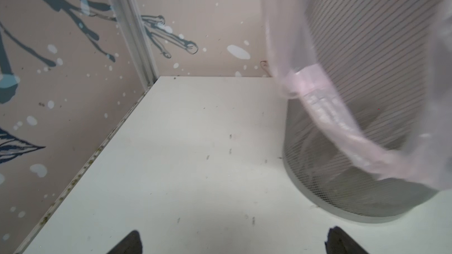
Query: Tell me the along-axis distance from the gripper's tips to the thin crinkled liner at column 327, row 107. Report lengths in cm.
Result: Around 6.5 centimetres forward.
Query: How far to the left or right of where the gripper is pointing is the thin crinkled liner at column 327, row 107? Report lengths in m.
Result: About 0.069 metres right, I think.
